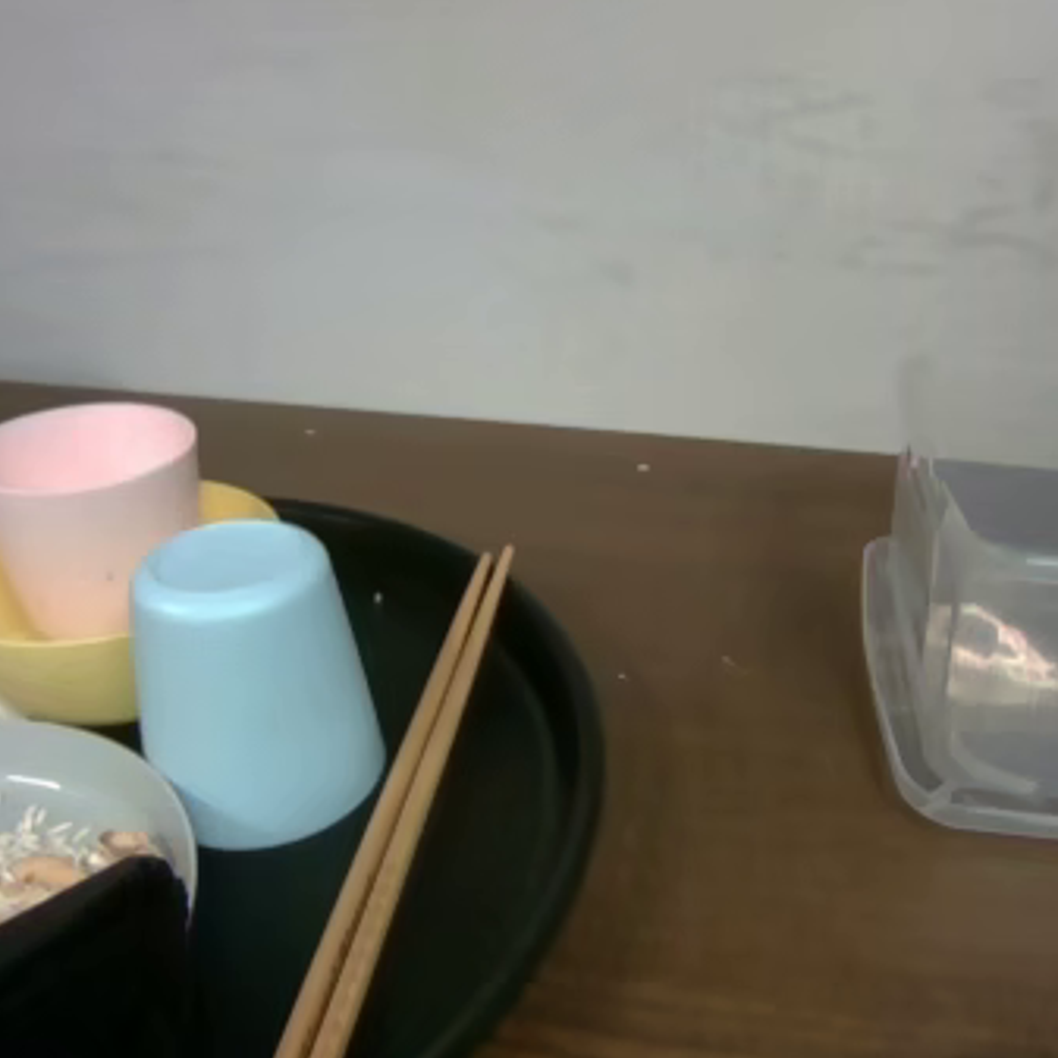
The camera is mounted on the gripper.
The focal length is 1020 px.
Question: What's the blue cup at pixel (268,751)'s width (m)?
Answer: 0.063 m.

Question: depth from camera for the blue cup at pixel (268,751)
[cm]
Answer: 30.4 cm.

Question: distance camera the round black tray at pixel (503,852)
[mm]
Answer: 325 mm.

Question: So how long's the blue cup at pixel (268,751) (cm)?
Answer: 10.0 cm.

